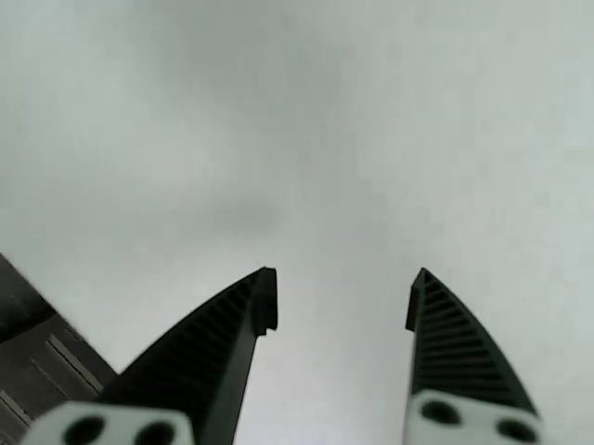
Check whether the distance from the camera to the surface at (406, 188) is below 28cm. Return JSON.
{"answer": true}
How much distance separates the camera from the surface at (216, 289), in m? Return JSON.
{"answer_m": 0.20}
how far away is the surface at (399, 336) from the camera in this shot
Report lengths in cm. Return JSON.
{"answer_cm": 19}
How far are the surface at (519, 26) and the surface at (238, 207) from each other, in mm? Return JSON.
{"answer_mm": 133}
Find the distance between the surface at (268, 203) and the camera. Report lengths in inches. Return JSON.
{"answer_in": 7}
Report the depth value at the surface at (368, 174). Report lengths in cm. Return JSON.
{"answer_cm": 18}
